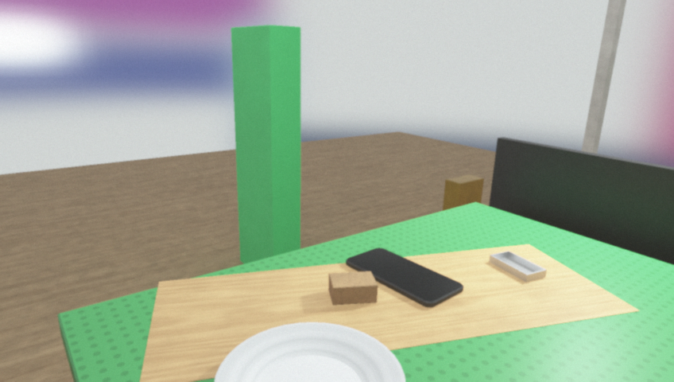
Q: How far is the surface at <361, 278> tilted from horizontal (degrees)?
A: 0°
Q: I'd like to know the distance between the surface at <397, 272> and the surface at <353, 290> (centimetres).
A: 9.3 cm
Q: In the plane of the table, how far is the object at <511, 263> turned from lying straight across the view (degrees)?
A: 64°
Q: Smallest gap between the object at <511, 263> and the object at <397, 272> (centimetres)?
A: 9.1 cm
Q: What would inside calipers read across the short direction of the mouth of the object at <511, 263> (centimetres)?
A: 3.2 cm
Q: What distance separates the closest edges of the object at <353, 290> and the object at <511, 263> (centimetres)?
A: 19.7 cm
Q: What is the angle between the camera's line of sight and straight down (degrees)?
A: 73°
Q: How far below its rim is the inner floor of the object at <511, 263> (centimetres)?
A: 0.9 cm
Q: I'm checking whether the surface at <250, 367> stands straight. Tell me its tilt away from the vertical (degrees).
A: 67°
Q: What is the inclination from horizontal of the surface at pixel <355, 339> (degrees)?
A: 20°
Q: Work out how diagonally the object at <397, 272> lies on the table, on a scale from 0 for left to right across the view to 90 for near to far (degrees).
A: 49°
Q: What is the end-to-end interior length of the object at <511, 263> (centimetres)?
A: 6.3 cm
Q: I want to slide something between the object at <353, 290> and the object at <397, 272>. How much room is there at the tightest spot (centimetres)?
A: 1.7 cm
